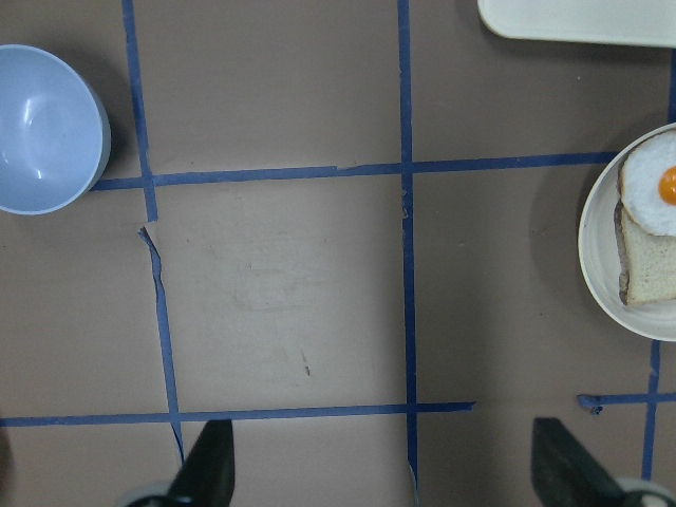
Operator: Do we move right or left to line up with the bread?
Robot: Right
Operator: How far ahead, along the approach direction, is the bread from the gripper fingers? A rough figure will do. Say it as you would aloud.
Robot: Eleven inches
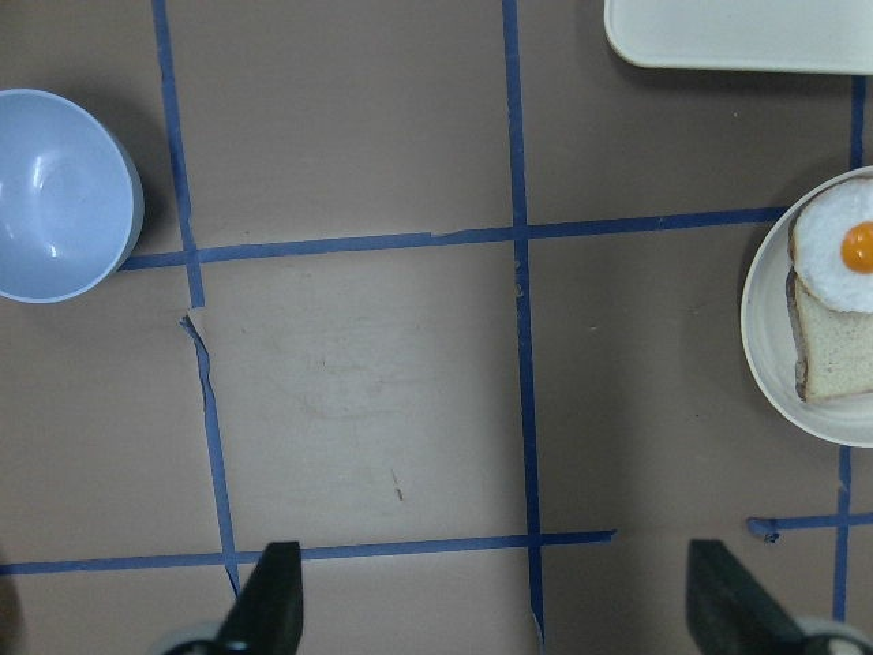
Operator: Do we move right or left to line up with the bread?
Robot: Right
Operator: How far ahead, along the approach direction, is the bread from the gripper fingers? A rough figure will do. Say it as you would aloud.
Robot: Twelve inches
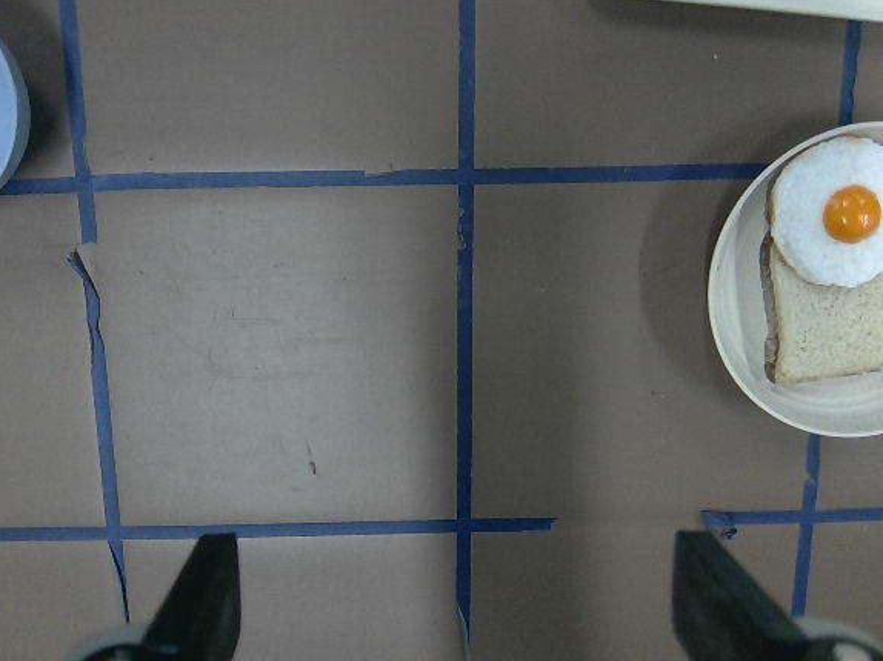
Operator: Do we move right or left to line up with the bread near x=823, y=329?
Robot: Right
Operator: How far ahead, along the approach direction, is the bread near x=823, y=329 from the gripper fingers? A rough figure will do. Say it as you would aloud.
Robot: Twelve inches
